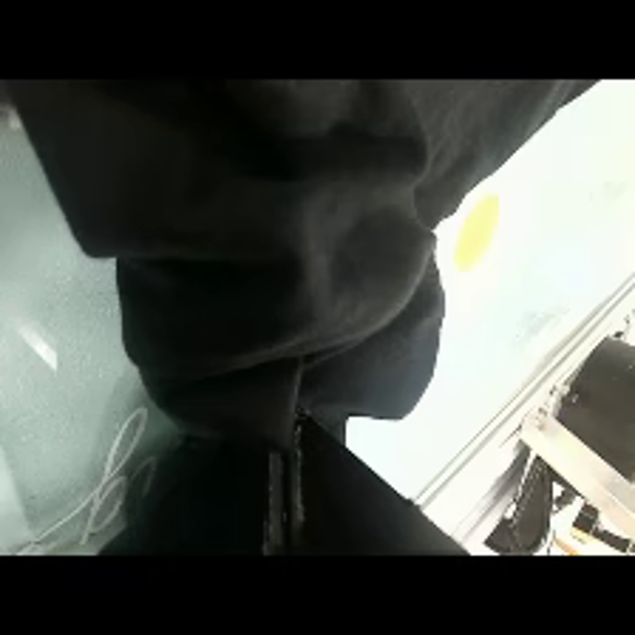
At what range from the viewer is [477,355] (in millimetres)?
407

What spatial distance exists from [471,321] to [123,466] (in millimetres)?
228

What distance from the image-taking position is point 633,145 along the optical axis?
451 mm

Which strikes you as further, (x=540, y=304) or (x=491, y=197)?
(x=540, y=304)

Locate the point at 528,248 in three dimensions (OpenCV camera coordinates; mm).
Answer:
(134, -46, 392)

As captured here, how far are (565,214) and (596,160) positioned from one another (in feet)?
0.12

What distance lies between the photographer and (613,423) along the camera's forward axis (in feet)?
1.92

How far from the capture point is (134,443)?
21.1 centimetres

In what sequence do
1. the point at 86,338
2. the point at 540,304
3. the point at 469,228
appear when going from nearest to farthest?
the point at 86,338 → the point at 469,228 → the point at 540,304

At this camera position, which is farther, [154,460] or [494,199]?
[494,199]

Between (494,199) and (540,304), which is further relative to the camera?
(540,304)

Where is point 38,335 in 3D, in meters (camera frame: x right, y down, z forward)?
(-0.064, 0.002, 0.169)

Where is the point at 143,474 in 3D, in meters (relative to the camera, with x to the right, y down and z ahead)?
(-0.049, 0.047, 0.220)

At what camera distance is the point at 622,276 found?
586 millimetres

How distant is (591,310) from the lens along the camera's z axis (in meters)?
0.56

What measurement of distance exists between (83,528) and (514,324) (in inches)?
12.15

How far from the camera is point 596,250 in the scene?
1.631ft

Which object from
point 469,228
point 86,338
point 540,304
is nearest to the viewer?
point 86,338

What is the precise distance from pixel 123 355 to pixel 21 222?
53 millimetres

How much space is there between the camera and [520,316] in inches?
17.01

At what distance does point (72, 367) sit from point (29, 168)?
0.183 ft

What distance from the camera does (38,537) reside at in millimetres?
198

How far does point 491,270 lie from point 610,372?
29.4 cm
